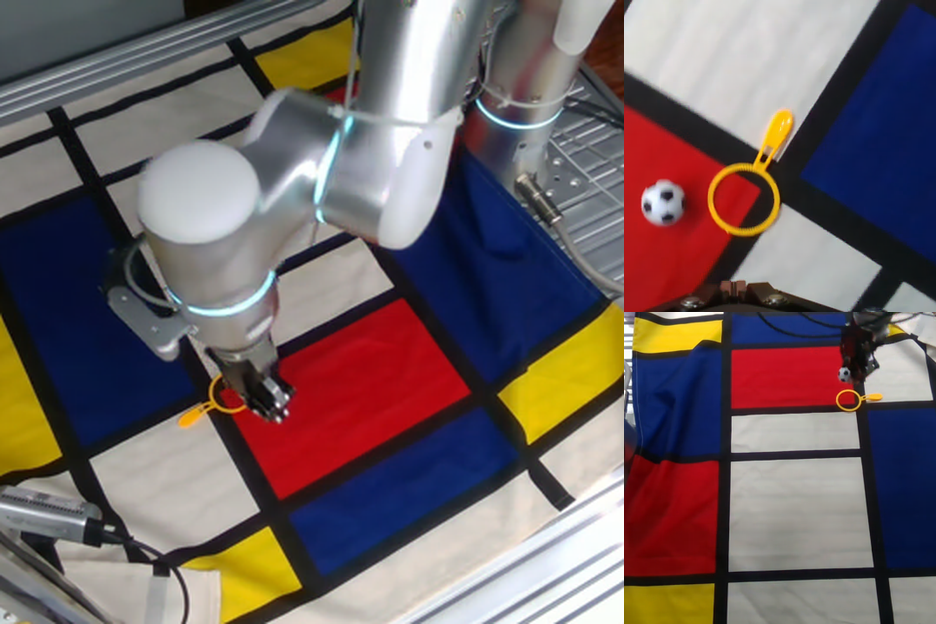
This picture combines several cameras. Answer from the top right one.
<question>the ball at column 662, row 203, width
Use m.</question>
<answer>0.033 m.</answer>
